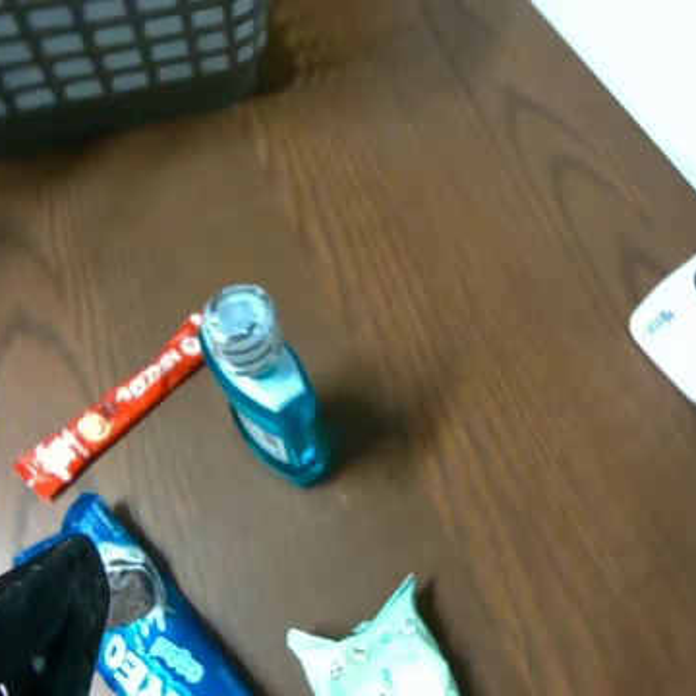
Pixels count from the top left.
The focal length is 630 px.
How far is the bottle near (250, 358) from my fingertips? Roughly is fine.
About 20 cm.
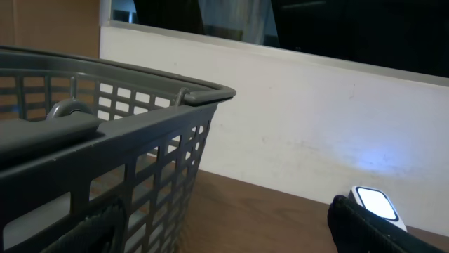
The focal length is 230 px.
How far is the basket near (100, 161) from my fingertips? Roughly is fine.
About 5 cm.
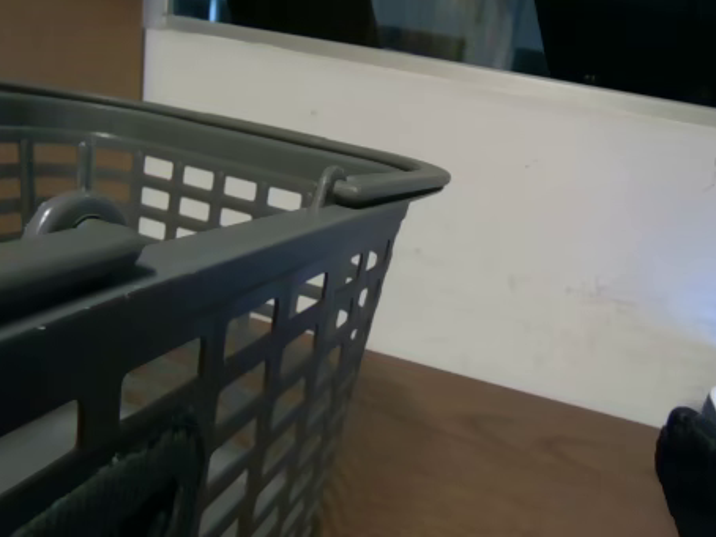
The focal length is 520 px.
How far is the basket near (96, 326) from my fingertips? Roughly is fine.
About 6 cm.
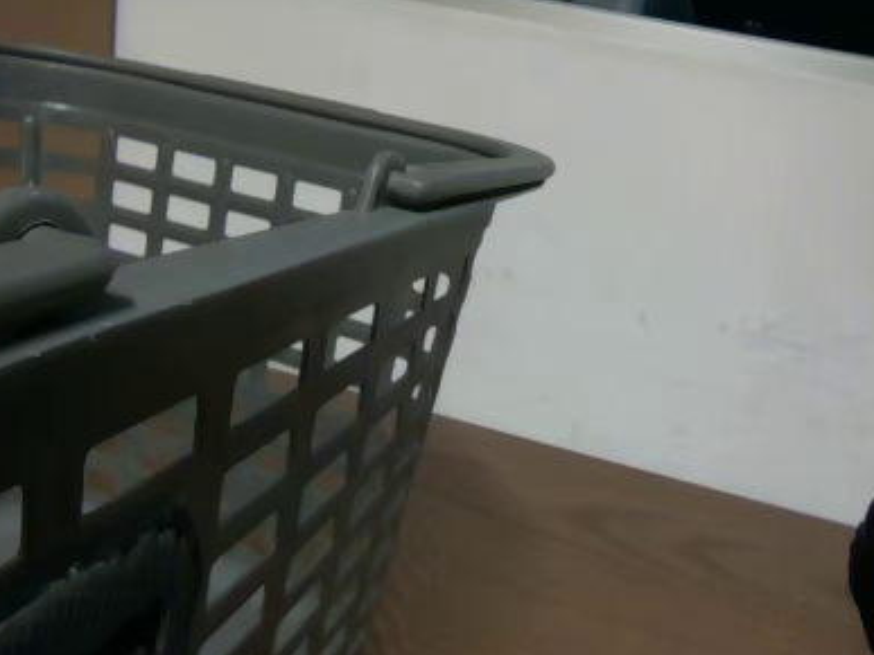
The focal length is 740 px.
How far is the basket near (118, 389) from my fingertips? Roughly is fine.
About 5 cm.
